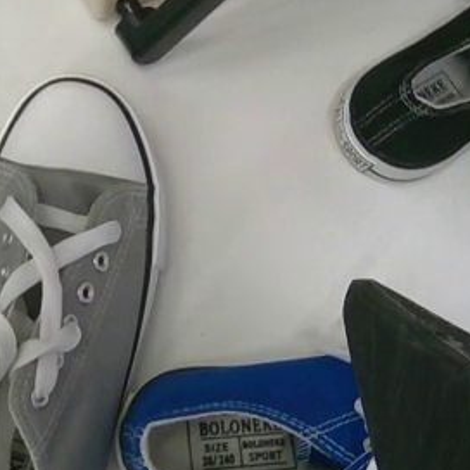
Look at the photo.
In image terms, the vertical direction the grey shoe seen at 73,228 must move to reach the white toe cap seen at 73,125 is up.
To be in the horizontal centre of the wrist-camera image, the white toe cap seen at 73,125 would need to be nudged to the right.
